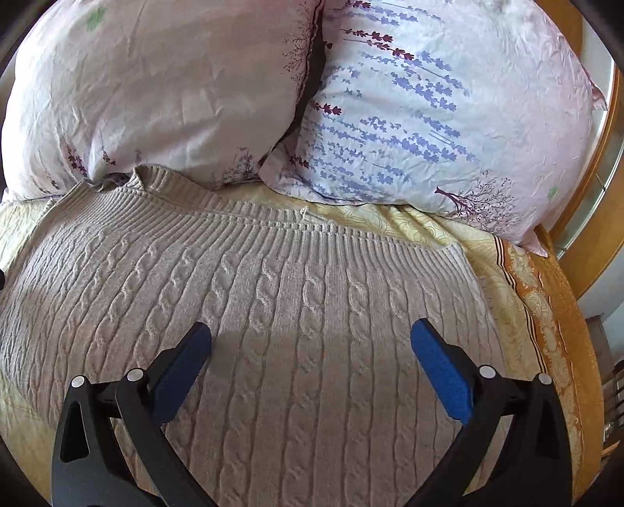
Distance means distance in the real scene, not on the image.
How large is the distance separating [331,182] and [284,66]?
0.415 ft

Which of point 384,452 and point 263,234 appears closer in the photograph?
point 384,452

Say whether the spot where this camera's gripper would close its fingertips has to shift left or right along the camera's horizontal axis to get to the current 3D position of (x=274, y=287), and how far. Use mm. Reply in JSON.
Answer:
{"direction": "left", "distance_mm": 23}

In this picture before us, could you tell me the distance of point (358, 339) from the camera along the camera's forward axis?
0.13 meters

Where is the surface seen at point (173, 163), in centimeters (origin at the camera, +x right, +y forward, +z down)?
(-12.6, 18.6, -8.6)

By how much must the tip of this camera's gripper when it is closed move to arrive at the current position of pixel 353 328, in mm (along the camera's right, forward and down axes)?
(24, 2, 5)

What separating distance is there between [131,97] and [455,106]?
281 mm

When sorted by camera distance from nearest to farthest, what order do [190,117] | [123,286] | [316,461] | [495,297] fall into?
1. [316,461]
2. [123,286]
3. [190,117]
4. [495,297]

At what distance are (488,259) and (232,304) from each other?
11.12 inches

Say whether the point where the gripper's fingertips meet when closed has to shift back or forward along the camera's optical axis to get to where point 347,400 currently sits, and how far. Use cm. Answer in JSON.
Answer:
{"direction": "back", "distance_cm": 2.8}

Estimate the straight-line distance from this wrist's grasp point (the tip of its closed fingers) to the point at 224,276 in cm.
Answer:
6.2

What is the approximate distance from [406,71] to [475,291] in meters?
0.20

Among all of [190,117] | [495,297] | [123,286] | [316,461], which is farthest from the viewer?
[495,297]

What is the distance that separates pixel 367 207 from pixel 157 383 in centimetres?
23.9

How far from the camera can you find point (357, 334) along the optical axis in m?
0.13

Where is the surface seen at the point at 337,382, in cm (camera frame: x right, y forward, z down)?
(1.3, 10.8, 6.2)

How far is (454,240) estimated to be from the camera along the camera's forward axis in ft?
0.77

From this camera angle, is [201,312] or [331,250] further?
[331,250]

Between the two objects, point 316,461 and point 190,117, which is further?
point 190,117

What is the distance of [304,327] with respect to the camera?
0.421ft

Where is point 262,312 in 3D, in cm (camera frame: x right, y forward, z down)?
(-2.7, 13.1, 3.1)

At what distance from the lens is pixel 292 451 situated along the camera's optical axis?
80mm

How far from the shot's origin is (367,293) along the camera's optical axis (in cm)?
15.3

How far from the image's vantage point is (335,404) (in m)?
0.10

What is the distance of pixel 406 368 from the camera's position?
11.6cm

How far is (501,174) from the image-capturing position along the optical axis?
0.598 feet

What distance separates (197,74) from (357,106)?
14.4cm
